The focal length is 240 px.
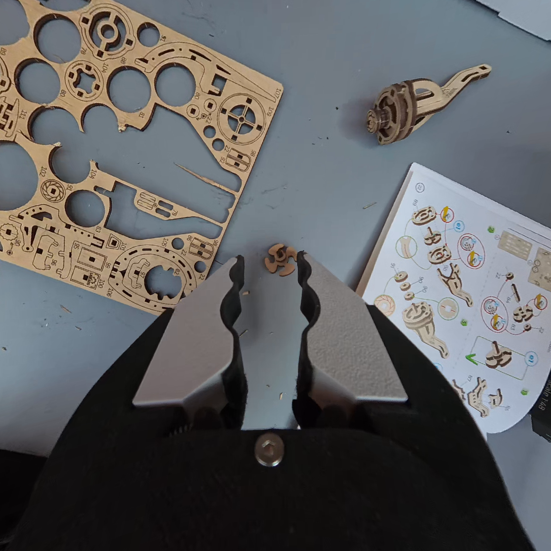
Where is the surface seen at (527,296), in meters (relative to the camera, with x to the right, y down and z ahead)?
(0.173, 0.014, 0.169)

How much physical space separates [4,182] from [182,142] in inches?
4.41

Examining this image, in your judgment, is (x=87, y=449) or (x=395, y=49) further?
(x=395, y=49)

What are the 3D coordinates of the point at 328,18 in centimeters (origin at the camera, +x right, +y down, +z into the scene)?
(3.3, -16.0, 15.5)

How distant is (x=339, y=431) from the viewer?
0.173ft

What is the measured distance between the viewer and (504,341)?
16.5cm

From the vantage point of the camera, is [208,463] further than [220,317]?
No

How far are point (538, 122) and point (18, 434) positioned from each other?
1.357 feet

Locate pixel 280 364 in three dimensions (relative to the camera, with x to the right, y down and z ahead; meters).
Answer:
(0.004, 0.063, 0.174)

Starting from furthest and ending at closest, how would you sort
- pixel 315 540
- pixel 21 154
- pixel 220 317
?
pixel 21 154 > pixel 220 317 > pixel 315 540

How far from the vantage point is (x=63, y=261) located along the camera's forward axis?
0.151 m

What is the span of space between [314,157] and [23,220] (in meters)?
0.182

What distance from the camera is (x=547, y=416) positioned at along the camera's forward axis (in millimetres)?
175

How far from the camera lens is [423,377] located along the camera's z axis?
0.068 metres

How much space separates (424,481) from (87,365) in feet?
0.651

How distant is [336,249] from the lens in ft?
0.554

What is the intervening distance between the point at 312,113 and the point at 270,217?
0.071 meters

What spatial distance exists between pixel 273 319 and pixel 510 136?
20.3 cm

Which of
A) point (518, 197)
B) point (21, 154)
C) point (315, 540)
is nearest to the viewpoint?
point (315, 540)

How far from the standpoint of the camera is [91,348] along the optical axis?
0.165 meters

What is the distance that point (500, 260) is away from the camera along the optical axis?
0.555ft

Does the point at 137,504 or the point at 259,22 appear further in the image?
the point at 259,22

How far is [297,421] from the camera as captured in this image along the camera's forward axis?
0.582 feet
